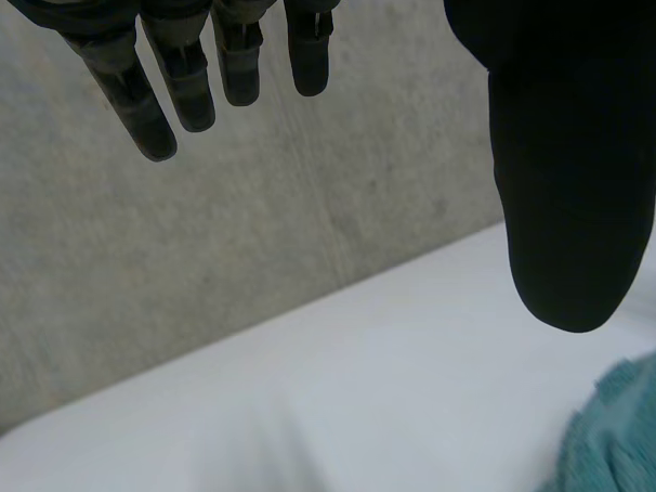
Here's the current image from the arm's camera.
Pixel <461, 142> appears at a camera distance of 0.753 m.
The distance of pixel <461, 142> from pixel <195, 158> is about 0.453 m.
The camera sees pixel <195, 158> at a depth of 0.613 m.
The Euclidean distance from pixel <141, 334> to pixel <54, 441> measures 0.168 m.
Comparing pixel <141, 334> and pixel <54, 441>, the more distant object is pixel <141, 334>.
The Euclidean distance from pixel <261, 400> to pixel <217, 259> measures 0.249 m.
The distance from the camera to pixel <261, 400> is 0.474 m.
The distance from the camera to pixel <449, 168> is 0.754 m.
